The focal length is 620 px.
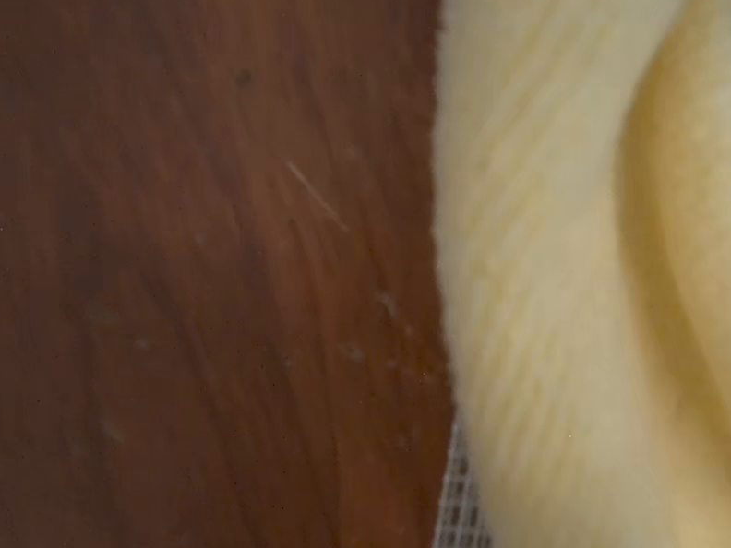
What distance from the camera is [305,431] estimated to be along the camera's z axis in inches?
3.52

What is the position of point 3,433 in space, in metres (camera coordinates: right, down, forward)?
(-0.042, 0.019, 0.092)

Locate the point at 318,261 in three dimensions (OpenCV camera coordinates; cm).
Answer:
(-0.5, -0.1, 8.9)

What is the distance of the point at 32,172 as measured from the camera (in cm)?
9.1

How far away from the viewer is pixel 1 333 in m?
0.091

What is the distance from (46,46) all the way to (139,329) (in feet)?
0.106

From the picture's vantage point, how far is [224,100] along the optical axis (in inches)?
3.49

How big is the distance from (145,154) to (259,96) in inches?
0.60

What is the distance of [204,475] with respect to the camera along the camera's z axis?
0.297ft

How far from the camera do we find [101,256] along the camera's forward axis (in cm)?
9.0

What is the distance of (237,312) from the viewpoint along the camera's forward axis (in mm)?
89

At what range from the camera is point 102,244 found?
0.090 metres

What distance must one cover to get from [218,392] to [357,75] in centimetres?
4.3

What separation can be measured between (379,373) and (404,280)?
0.041ft

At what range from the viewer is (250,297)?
0.089 metres

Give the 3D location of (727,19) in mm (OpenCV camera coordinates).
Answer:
(38, -26, 60)

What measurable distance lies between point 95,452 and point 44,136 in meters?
0.037

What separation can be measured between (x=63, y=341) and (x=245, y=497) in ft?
0.093
